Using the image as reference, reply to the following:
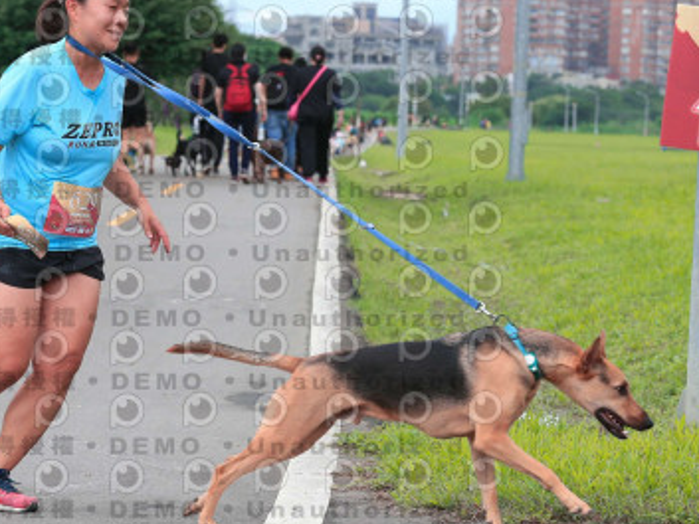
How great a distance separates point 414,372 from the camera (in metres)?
5.91

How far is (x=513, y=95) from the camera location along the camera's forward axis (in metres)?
27.2

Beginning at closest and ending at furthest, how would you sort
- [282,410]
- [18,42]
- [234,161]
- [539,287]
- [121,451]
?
[282,410] → [121,451] → [539,287] → [234,161] → [18,42]

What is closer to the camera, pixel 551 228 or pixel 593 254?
pixel 593 254

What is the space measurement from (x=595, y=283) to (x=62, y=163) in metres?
8.16

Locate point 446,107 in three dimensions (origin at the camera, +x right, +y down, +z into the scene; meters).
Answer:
(4.40, -7.00, 74.58)

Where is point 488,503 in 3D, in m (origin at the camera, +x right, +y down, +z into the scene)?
(0.50, 0.88, 6.01)

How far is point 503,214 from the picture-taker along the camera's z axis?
72.3 feet

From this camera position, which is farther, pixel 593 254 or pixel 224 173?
pixel 224 173

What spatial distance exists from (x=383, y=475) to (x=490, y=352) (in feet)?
4.31

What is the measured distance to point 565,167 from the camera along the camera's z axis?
132 ft

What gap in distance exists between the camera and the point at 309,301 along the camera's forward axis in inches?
497

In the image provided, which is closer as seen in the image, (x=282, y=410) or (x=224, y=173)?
(x=282, y=410)

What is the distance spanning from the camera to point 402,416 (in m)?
5.93

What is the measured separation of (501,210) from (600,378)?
1681 centimetres

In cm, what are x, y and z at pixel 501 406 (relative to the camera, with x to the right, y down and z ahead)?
(54, 51, 585)

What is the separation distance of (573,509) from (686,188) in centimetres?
2173

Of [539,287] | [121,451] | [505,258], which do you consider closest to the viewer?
[121,451]

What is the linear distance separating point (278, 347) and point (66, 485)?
3.84 meters

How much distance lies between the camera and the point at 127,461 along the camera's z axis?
735cm

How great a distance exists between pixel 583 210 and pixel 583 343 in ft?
36.2

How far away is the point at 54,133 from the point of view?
6008mm

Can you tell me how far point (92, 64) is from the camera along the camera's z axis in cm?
606
